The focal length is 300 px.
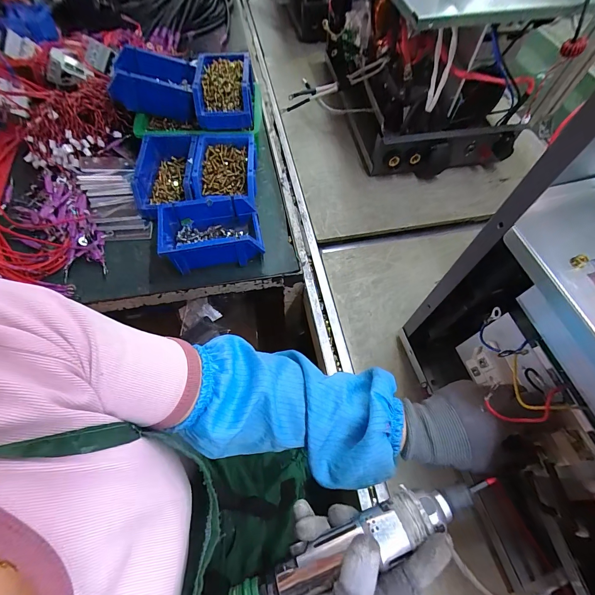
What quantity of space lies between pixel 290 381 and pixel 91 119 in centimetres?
62.7

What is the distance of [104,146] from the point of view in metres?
0.605

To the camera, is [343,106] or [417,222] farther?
[343,106]

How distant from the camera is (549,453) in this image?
0.939 feet

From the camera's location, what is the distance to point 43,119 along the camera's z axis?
566 mm

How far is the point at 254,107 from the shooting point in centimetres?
67.7

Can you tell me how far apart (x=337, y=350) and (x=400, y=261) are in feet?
0.704

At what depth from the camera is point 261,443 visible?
0.987 ft

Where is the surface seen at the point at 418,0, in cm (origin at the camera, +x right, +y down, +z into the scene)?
(19.0, -46.8, 47.5)

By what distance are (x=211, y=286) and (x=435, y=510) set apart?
1.375 feet

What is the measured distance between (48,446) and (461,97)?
0.796 meters

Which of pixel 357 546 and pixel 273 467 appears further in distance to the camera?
pixel 273 467

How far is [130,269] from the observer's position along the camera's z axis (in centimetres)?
52.8

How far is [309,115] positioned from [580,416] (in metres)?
0.741

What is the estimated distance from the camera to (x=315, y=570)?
236 millimetres

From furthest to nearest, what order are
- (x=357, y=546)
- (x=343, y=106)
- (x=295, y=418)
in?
(x=343, y=106), (x=295, y=418), (x=357, y=546)

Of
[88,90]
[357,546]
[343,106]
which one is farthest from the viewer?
[343,106]

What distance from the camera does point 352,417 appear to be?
293 mm

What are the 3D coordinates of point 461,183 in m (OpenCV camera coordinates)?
(0.357, -0.248, 0.659)

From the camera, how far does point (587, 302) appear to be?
0.217m

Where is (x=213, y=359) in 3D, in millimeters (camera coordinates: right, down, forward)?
(-80, 59, 287)

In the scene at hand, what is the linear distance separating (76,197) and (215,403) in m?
0.518
